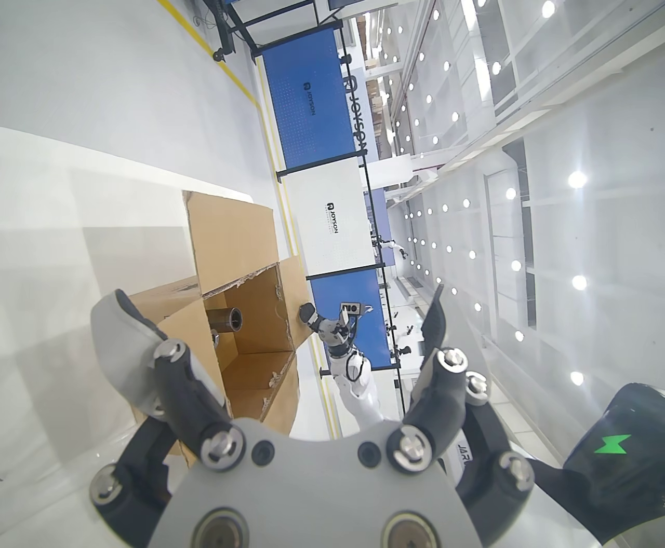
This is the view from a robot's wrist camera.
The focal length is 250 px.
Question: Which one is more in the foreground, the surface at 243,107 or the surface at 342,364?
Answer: The surface at 342,364.

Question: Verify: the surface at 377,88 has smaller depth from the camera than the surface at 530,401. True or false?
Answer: False.

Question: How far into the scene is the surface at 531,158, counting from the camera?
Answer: 13.5 feet.

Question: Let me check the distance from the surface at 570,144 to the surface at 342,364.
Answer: 16.8 feet.

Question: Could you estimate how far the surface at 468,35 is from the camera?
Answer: 13.7 feet.

